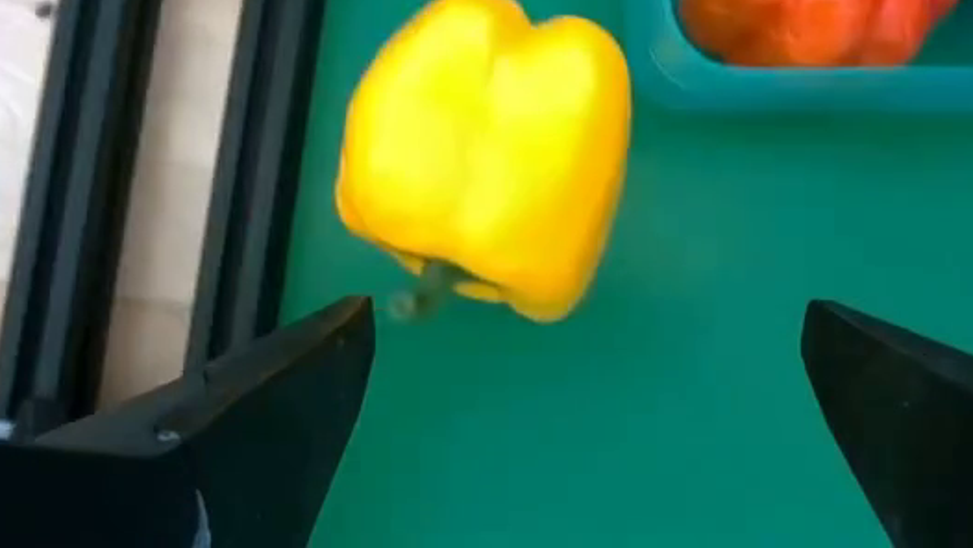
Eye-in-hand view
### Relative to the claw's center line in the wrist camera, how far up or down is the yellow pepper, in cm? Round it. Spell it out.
Up by four centimetres.

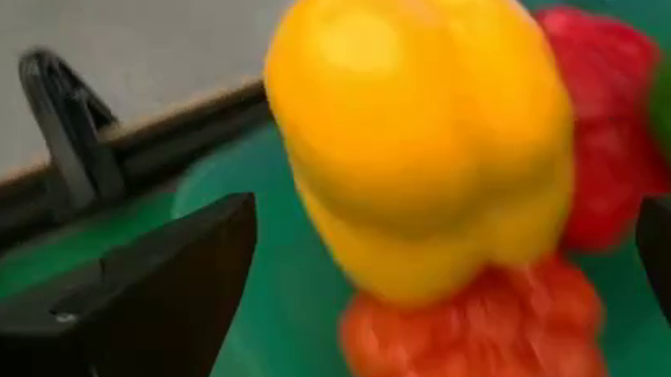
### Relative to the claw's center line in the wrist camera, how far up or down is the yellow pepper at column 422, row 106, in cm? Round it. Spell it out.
Up by three centimetres.

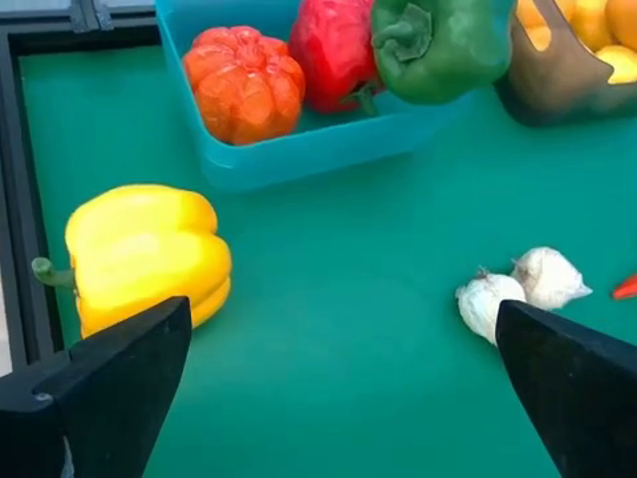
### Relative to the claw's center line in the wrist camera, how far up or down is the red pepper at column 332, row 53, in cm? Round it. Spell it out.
Up by eight centimetres.

